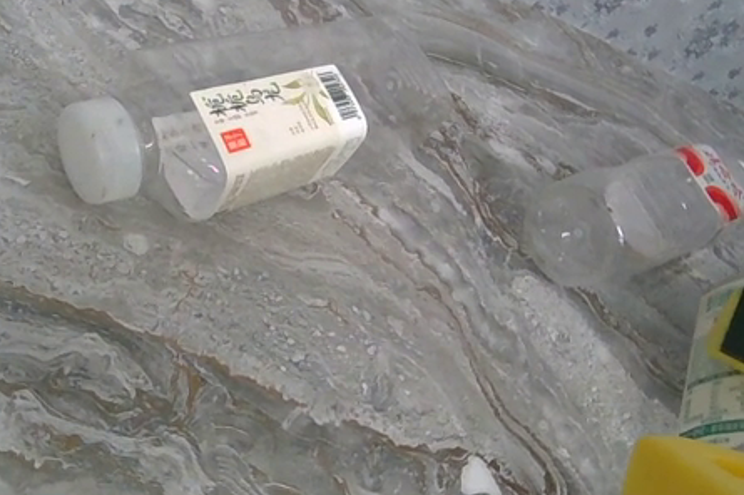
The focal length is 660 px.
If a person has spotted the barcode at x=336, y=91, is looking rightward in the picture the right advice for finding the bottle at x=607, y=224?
yes
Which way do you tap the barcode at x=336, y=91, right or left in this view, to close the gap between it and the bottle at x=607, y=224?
right
